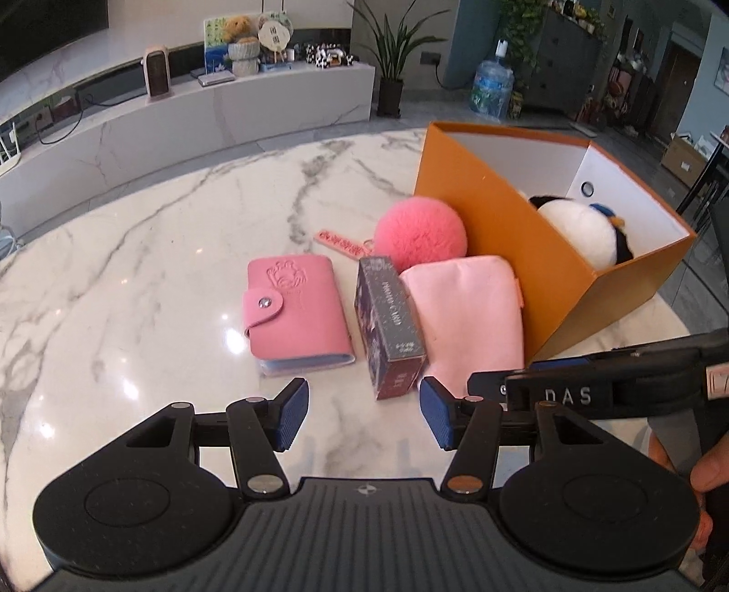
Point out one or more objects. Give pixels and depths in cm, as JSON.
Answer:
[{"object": "card box", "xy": [387, 330], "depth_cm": 20.4}]

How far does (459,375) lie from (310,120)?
154.9 centimetres

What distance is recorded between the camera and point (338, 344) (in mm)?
237

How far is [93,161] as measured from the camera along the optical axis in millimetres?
924

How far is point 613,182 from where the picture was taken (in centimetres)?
36.3

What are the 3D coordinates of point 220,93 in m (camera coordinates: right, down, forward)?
(-0.593, -0.855, 1.081)

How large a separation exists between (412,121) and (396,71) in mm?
304

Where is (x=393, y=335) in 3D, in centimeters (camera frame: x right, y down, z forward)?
(1.6, 1.8, 20.2)

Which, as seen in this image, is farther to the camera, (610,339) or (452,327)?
(610,339)

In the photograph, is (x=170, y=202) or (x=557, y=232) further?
(x=170, y=202)

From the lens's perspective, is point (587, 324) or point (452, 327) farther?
point (587, 324)

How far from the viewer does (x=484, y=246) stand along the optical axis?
26.8cm

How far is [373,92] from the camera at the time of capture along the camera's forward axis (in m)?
1.630

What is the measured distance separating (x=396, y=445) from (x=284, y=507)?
0.175 meters

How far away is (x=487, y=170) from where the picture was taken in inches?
9.39

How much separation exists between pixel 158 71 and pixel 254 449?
142.1 centimetres

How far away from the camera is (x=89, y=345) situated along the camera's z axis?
226 mm

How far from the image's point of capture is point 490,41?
1775mm
